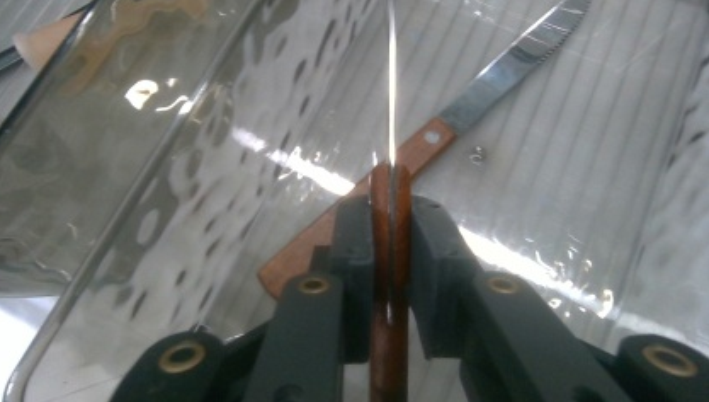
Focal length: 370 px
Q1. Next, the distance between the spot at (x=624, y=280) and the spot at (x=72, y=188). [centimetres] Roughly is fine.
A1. 20 cm.

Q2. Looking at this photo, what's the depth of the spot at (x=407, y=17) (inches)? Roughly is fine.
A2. 7 in.

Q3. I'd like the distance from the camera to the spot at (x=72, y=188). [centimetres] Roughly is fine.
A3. 11 cm.

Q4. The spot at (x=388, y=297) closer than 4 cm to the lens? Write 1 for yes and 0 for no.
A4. 0

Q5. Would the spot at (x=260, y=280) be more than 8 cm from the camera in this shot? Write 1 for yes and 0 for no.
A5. 1

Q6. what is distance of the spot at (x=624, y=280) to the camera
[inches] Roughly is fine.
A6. 6 in.

